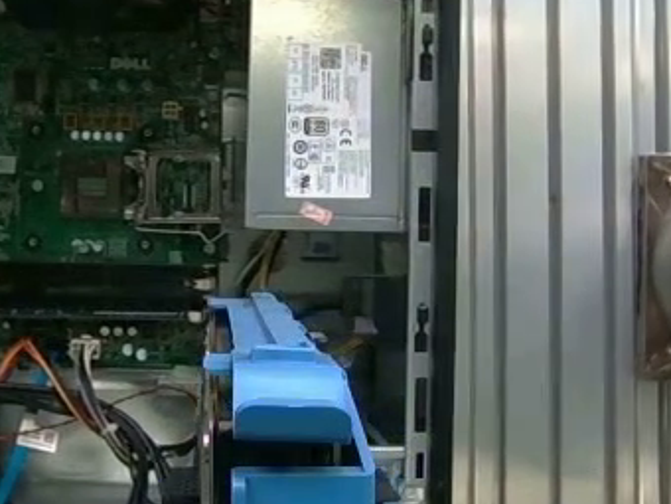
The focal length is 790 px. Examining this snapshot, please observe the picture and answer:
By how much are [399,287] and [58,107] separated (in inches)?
10.34

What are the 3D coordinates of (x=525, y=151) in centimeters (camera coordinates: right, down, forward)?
(13.3, -7.2, 57.8)

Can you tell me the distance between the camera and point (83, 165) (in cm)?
50.2

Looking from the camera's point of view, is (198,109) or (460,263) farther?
(460,263)

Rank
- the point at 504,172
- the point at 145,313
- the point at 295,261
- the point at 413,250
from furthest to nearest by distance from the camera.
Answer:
1. the point at 504,172
2. the point at 295,261
3. the point at 145,313
4. the point at 413,250

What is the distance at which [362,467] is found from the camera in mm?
123

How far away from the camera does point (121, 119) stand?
1.642 feet

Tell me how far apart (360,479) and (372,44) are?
0.305 metres

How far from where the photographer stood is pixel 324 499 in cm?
11.8

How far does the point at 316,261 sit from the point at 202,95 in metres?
0.137

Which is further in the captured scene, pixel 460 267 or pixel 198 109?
pixel 460 267

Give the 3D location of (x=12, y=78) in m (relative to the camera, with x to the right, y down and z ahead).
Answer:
(-0.214, -0.116, 0.493)

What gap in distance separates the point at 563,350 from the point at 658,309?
0.230 feet

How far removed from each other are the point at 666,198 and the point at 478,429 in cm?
20.9

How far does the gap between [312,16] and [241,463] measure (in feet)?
1.001

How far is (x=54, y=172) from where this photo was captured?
500mm

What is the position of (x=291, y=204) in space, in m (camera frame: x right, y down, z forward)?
(-0.022, -0.024, 0.388)

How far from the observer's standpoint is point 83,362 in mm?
474

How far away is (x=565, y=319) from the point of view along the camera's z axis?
58.7cm

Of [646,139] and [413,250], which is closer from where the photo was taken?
[413,250]

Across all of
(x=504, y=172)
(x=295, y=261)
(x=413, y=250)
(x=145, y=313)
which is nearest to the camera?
(x=413, y=250)

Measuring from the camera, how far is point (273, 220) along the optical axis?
1.267 ft

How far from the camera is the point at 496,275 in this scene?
1.896 feet
